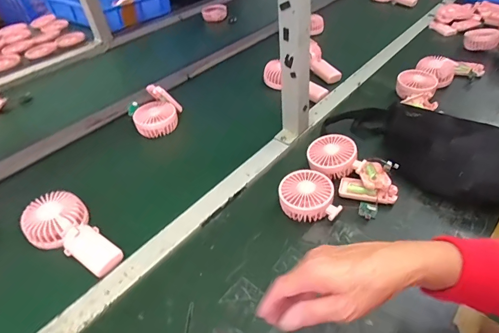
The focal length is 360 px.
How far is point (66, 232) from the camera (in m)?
0.54
